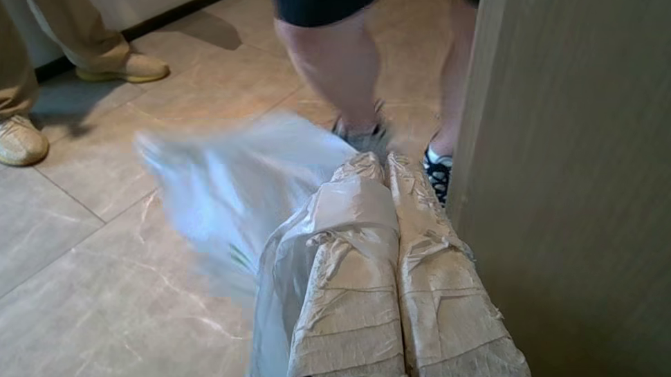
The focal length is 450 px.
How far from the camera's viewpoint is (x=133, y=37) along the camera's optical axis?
1753mm

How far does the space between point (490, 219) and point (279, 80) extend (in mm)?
1339

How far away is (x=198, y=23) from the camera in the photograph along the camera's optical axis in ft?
6.07

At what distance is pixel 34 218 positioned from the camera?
1.08 meters

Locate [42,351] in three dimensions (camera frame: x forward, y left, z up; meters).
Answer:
(0.828, 0.541, -0.300)

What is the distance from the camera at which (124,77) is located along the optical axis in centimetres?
151.3

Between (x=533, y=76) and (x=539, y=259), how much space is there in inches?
4.02

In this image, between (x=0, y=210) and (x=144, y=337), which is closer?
(x=144, y=337)

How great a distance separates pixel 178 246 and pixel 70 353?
28.1cm

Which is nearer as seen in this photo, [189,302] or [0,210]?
[189,302]

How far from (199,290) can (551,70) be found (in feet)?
2.81

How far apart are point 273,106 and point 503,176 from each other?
1223 mm

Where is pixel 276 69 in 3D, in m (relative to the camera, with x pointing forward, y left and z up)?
(1.548, 0.203, 0.407)

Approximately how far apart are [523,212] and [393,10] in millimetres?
1815

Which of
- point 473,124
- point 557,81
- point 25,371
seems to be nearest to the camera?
point 557,81

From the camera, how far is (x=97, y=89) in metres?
1.50

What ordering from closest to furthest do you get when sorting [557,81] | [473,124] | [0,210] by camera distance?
[557,81] → [473,124] → [0,210]

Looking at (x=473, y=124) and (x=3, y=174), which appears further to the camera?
(x=3, y=174)

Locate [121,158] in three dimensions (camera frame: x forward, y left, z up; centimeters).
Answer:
(123.2, 58.3, 8.3)

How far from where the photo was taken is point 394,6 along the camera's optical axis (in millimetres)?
1887

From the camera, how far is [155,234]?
102.5 cm

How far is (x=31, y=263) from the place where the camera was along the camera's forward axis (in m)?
0.98

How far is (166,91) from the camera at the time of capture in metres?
1.47
